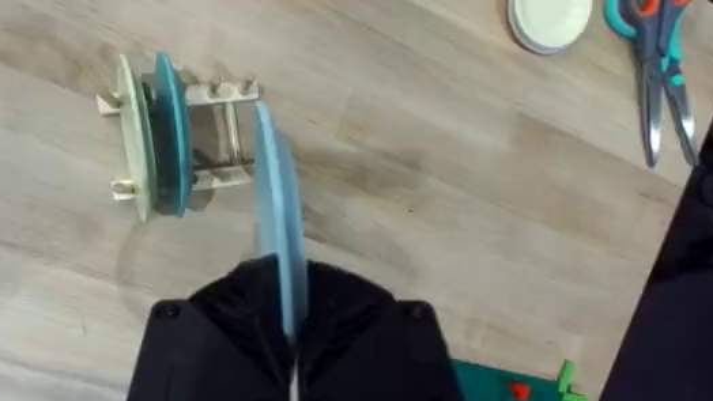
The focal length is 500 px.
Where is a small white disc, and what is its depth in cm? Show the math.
Position in the image: (551, 21)
Edges: (509, 27), (585, 27)
Span in pixels = 585 − 509 = 76 px
True span ≈ 7.2 cm
Depth = focal length × true span ÷ span in pixels = 500 × 7.2 ÷ 76 = 47.4 cm
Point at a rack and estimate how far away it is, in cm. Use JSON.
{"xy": [204, 133], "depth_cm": 41.7}
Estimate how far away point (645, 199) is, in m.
0.514
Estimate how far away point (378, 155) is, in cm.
44.9
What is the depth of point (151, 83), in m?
0.400
